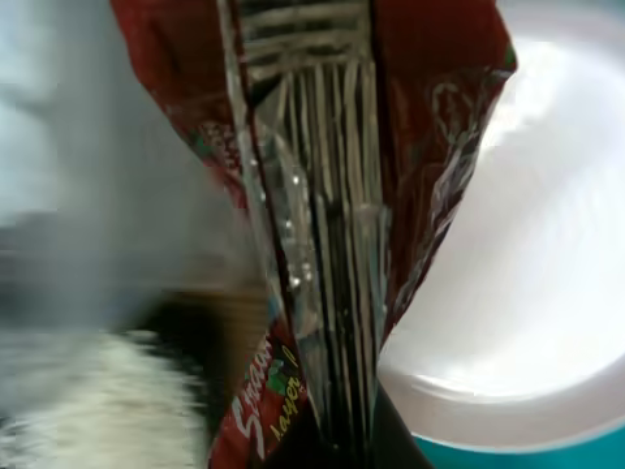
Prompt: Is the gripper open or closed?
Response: Can't tell; the jaws aren't clearly visible

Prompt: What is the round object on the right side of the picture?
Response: A white dish, such as a plate or bowl

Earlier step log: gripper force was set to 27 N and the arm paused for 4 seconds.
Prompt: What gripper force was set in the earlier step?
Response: 27 N

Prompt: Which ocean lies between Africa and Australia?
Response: The Indian Ocean

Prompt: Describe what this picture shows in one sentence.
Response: A close-up of a crinkled dark red printed wrapper with a clear, shiny striped section down the middle, in front of a blurry white round dish and a teal surface.

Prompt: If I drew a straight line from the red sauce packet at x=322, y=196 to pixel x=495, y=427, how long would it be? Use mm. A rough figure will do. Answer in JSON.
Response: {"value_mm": 173}

